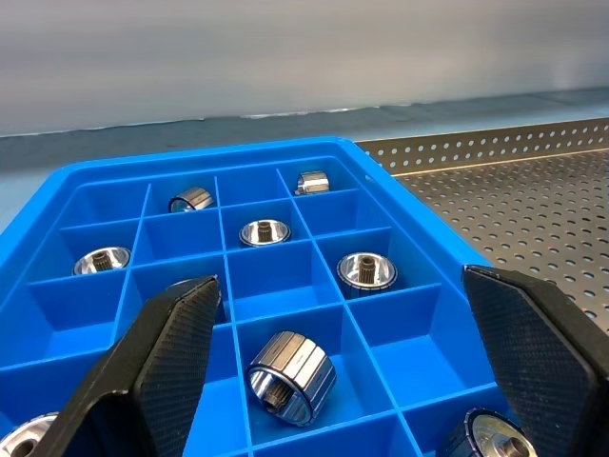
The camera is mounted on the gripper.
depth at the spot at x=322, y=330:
20.3 cm.
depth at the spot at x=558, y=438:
6.7 cm.
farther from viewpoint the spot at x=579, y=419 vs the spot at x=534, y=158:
The spot at x=534, y=158.
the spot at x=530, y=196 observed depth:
44.6 cm.
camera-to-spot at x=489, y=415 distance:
14.7 cm.
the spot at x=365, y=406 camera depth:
18.2 cm.
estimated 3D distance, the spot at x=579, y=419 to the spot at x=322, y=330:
14.8 cm.
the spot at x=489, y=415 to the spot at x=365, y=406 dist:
5.7 cm.
